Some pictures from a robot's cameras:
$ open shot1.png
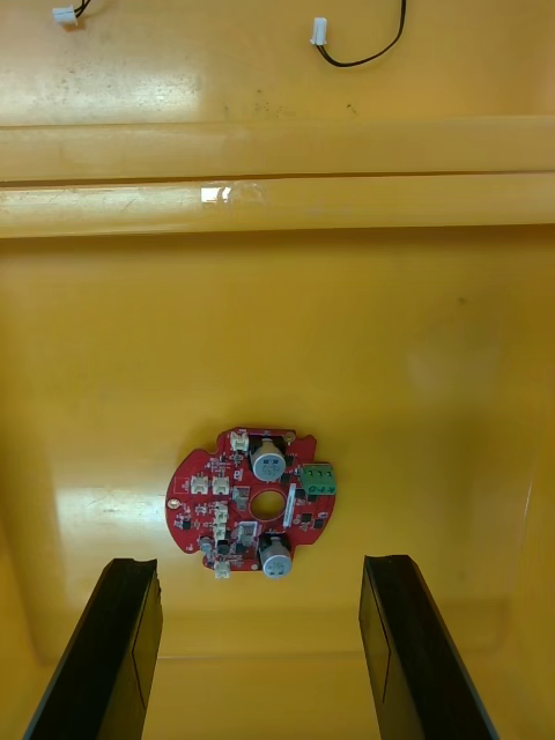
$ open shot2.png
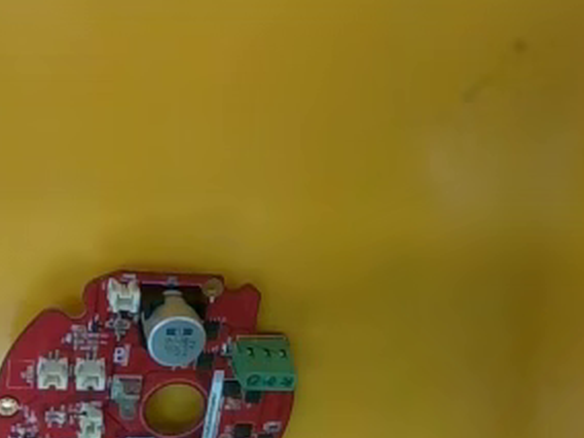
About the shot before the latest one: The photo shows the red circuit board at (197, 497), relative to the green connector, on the left.
